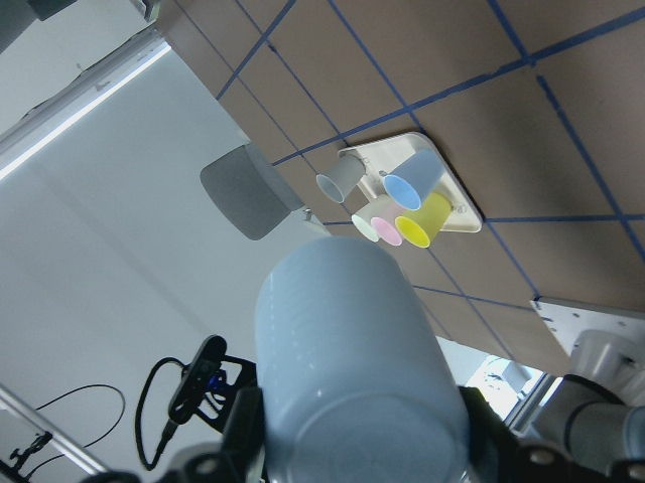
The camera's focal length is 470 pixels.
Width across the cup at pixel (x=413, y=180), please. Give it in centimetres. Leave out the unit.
6.4
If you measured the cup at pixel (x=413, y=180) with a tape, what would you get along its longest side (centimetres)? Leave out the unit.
10.2
